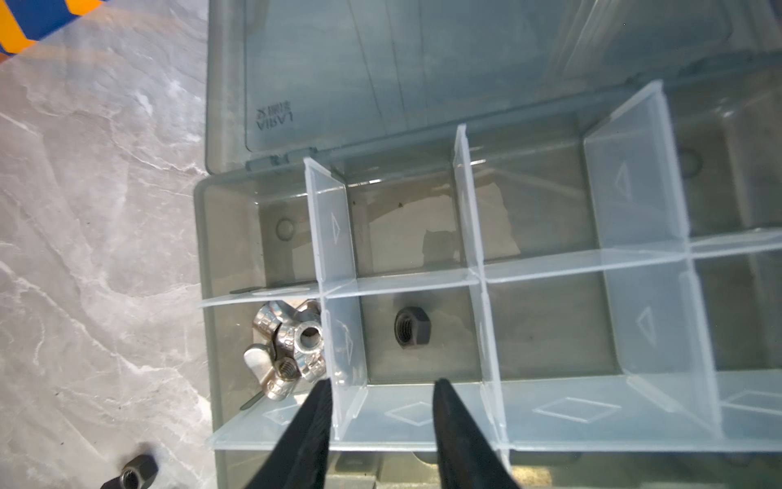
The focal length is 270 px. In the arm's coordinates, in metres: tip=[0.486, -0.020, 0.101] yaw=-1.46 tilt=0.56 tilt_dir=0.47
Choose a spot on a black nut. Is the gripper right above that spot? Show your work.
Black nut: at (413, 328)
Going straight down, the gripper lands at: (407, 330)
Error right in the image: about 0.004 m
Error up in the image: about 0.003 m
Image right, in the arm's axes = (cos(yaw), sin(yaw)) = (cos(-1.46), sin(-1.46)) = (0.111, -0.994)
Image up, in the arm's axes = (-sin(yaw), cos(yaw)) = (0.994, 0.111)
Move = error right * image right + error up * image up = 0.004 * (0.111, -0.994) + 0.003 * (0.994, 0.111) = (0.003, -0.004) m
Target = tip + move = (0.486, -0.020) + (0.003, -0.004) = (0.489, -0.024) m
Distance to move = sqrt(0.003^2 + (-0.004)^2) = 0.005 m
Lined up (within 0.02 m)? 0.005 < 0.02, so yes
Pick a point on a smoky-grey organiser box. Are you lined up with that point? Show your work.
Smoky-grey organiser box: at (203, 236)
Going straight down, the gripper lands at: (407, 330)
Error right in the image: about -0.110 m
Error up in the image: about 0.054 m
Image right, in the arm's axes = (cos(yaw), sin(yaw)) = (cos(-1.46), sin(-1.46)) = (0.111, -0.994)
Image up, in the arm's axes = (-sin(yaw), cos(yaw)) = (0.994, 0.111)
Move = error right * image right + error up * image up = -0.110 * (0.111, -0.994) + 0.054 * (0.994, 0.111) = (0.041, 0.115) m
Target = tip + move = (0.486, -0.020) + (0.041, 0.115) = (0.527, 0.095) m
Distance to move = sqrt(0.041^2 + 0.115^2) = 0.122 m
Lined up (within 0.02 m)? 0.122 >= 0.02, so no
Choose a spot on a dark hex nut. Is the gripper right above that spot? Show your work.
Dark hex nut: at (135, 474)
Going straight down, the gripper lands at: (407, 330)
Error right in the image: about -0.208 m
Error up in the image: about -0.112 m
Image right, in the arm's axes = (cos(yaw), sin(yaw)) = (cos(-1.46), sin(-1.46)) = (0.111, -0.994)
Image up, in the arm's axes = (-sin(yaw), cos(yaw)) = (0.994, 0.111)
Move = error right * image right + error up * image up = -0.208 * (0.111, -0.994) + (-0.112) * (0.994, 0.111) = (-0.134, 0.194) m
Target = tip + move = (0.486, -0.020) + (-0.134, 0.194) = (0.352, 0.174) m
Distance to move = sqrt((-0.134)^2 + 0.194^2) = 0.236 m
Lined up (within 0.02 m)? 0.236 >= 0.02, so no
